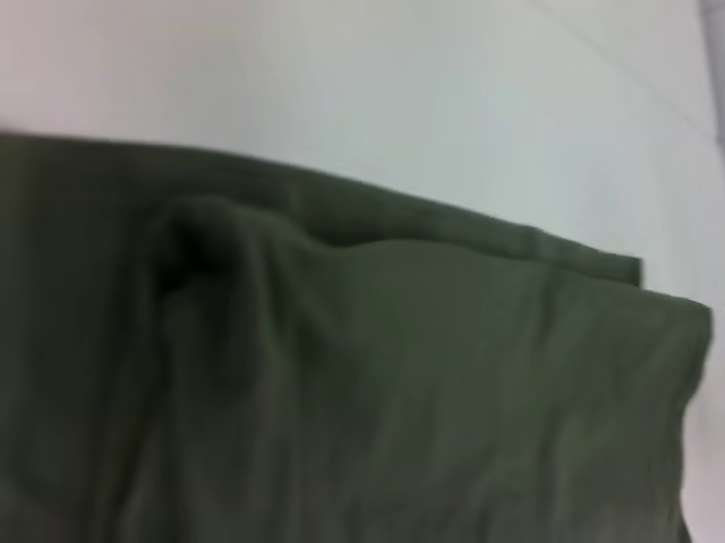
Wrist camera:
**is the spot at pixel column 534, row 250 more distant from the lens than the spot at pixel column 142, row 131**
yes

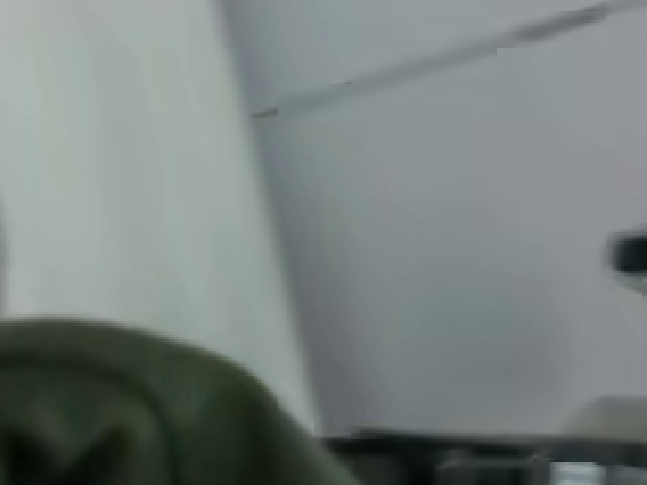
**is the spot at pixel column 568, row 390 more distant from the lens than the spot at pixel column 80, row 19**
yes

